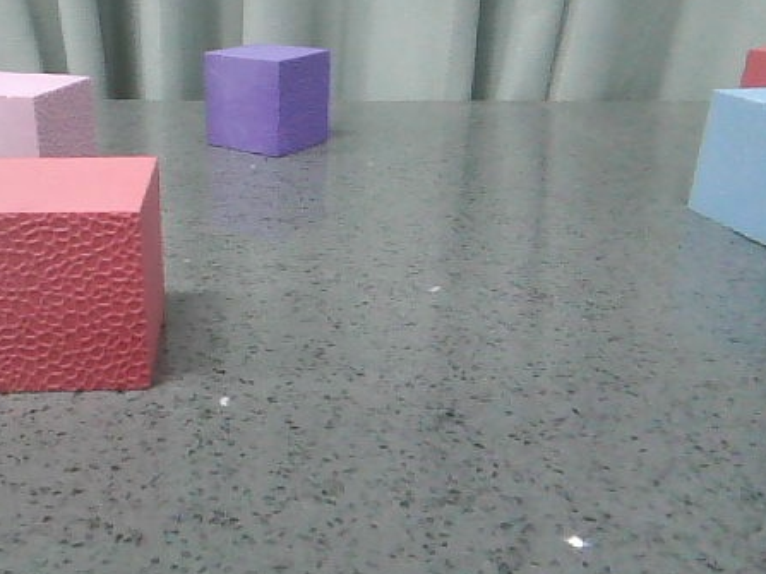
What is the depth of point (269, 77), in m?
0.512
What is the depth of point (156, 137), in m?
0.733
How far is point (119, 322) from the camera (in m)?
0.258
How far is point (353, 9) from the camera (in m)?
0.722
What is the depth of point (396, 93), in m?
0.703
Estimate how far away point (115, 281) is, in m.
0.253
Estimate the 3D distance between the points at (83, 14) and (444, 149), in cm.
31.8
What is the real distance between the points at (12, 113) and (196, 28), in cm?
35.7
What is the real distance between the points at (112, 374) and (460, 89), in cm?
51.8
